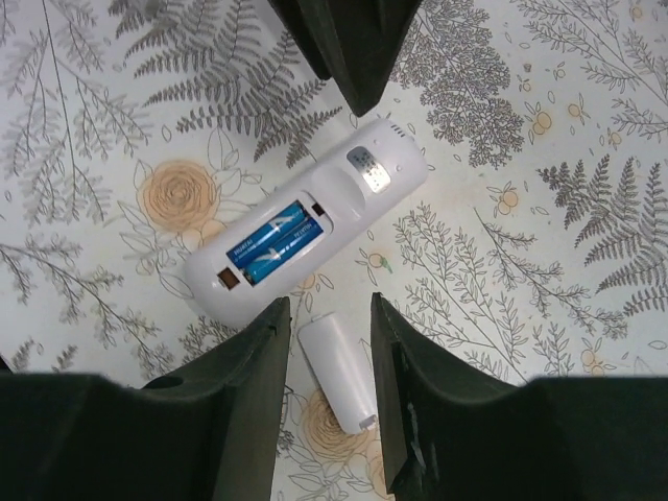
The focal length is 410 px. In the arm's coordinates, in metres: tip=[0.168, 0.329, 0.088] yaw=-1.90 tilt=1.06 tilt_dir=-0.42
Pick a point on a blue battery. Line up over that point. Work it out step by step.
Blue battery: pixel (305, 234)
Going straight down, the gripper lands at: (312, 315)
Gap right in the image: about -0.006 m
Gap up in the image: about 0.039 m
Image right, in the arm's axes = (cos(yaw), sin(yaw)) = (cos(-1.90), sin(-1.90)) = (-0.323, -0.946)
Image up, in the arm's axes = (-sin(yaw), cos(yaw)) = (0.946, -0.323)
Move = gap right * image right + gap up * image up = -0.006 * (-0.323, -0.946) + 0.039 * (0.946, -0.323) = (0.039, -0.007) m
Goal = tip + move = (0.168, 0.329) + (0.039, -0.007) = (0.207, 0.322) m
Length of the move = sqrt(0.039^2 + (-0.007)^2) = 0.040 m
Lined up to begin with (within 0.02 m)? 0.040 >= 0.02, so no
